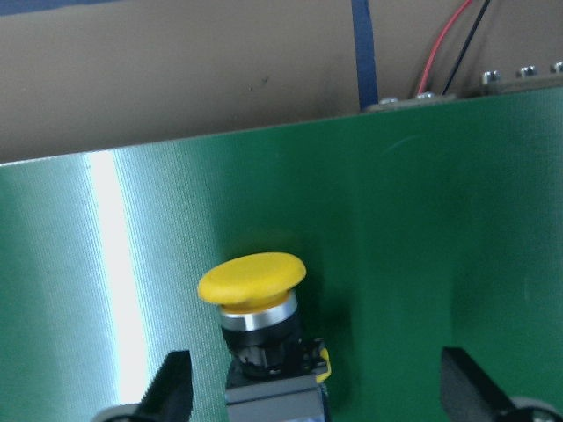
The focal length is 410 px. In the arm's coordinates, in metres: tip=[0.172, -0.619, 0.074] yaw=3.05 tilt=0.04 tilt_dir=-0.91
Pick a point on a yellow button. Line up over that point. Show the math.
Yellow button: at (251, 283)
Going straight down, the gripper lands at: (314, 361)
Error right in the image ≈ -0.021 m
Error up in the image ≈ 0.035 m
Image right, in the arm's axes = (cos(yaw), sin(yaw)) = (cos(3.05), sin(3.05)) = (-0.996, 0.091)
Image up, in the arm's axes = (-sin(yaw), cos(yaw)) = (-0.091, -0.996)
Move = error right × image right + error up × image up = -0.021 × (-0.996, 0.091) + 0.035 × (-0.091, -0.996) = (0.018, -0.037) m
New position = tip + move = (0.172, -0.619) + (0.018, -0.037) = (0.190, -0.656) m
Distance to move = √(0.018² + (-0.037)²) = 0.041 m
Lined up to begin with (within 0.02 m)? 0.041 ≥ 0.02, so no
